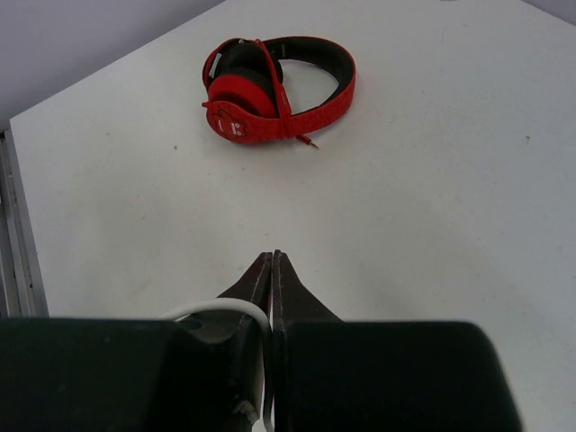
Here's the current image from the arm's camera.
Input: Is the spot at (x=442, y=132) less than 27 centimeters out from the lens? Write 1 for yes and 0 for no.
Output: 0
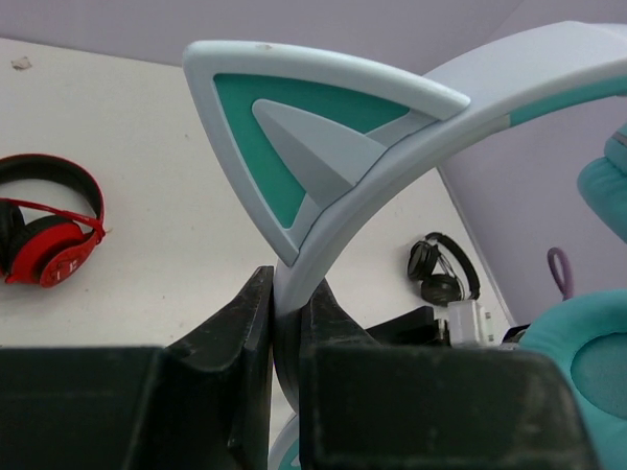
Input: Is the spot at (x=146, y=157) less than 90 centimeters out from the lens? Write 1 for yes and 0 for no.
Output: 1
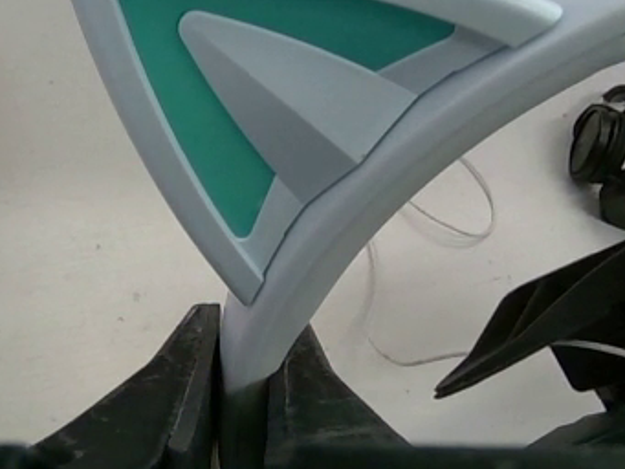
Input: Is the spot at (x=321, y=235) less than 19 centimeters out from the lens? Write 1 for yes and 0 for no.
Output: 1
